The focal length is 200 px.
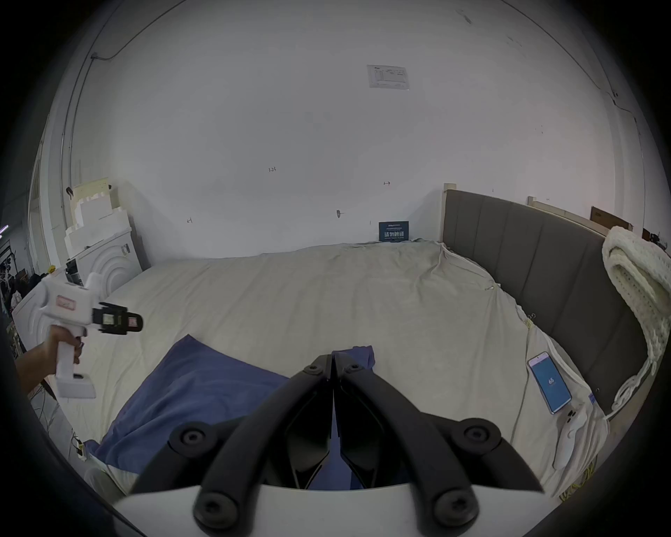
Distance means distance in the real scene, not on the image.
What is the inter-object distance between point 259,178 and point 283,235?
356 millimetres

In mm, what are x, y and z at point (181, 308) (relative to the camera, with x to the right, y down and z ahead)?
(-578, 149, 590)

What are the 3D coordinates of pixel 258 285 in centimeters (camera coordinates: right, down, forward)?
(-30.3, 6.2, 73.7)

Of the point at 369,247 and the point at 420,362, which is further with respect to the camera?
the point at 369,247

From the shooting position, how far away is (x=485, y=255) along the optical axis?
616 mm

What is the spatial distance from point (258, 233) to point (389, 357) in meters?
1.00

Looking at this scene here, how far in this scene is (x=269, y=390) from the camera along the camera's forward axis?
332mm

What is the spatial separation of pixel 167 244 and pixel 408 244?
5.380ft

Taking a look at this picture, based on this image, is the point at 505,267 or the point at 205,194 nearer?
the point at 505,267

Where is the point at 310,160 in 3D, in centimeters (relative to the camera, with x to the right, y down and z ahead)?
(-13.6, -57.1, 93.9)

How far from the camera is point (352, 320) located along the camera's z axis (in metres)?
0.52

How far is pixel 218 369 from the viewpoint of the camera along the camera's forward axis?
1.205 feet

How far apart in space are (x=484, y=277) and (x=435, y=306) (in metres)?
0.25

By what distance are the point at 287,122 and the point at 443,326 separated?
113.5 cm

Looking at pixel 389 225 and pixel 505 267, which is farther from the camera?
pixel 389 225

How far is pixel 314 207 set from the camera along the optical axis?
3.434 feet

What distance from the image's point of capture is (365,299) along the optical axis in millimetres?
598

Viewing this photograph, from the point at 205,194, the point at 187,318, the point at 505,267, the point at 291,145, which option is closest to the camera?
the point at 505,267

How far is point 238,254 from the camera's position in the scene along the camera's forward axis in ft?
3.80

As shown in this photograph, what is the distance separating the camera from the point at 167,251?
1.15m

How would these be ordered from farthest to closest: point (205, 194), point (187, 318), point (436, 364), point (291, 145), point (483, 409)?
1. point (205, 194)
2. point (291, 145)
3. point (187, 318)
4. point (436, 364)
5. point (483, 409)

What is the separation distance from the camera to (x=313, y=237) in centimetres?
111.7

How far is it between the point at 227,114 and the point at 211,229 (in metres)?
0.72
